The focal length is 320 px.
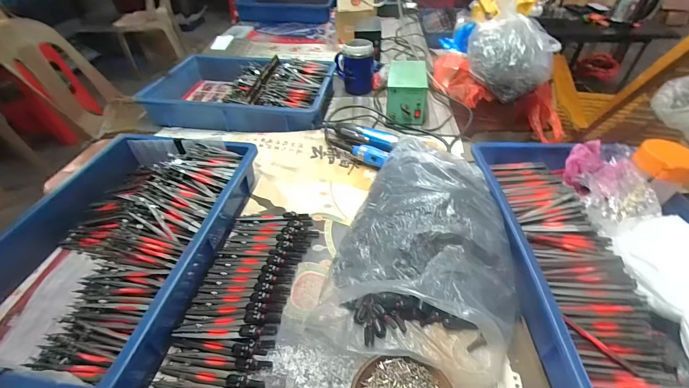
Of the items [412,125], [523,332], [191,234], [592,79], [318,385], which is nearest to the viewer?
[318,385]

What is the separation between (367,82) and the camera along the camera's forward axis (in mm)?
884

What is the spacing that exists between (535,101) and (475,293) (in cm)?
71.6

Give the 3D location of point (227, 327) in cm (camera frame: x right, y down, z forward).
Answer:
(-14.6, 16.7, 39.9)

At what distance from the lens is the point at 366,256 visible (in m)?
0.46

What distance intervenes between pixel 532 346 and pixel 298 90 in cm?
63.4

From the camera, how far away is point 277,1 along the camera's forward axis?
1462 millimetres

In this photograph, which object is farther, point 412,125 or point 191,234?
point 412,125

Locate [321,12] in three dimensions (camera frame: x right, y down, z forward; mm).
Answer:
(-111, -856, 1502)

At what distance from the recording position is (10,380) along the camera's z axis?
1.011ft

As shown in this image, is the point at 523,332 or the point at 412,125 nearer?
the point at 523,332

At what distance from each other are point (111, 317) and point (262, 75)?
2.003 ft

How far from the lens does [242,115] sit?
28.45 inches

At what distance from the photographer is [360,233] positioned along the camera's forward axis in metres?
0.48

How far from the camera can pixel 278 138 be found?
69.6cm

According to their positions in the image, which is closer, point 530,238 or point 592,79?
point 530,238

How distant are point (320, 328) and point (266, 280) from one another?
9.8cm

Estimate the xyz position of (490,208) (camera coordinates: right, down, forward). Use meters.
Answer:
(0.214, 0.022, 0.467)

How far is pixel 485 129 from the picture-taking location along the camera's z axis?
967 millimetres

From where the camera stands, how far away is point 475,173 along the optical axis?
0.53m

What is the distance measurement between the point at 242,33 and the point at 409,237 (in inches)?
47.68

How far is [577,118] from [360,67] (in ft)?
2.65

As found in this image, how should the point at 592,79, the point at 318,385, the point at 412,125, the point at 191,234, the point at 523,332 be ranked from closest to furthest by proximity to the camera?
the point at 318,385 < the point at 523,332 < the point at 191,234 < the point at 412,125 < the point at 592,79
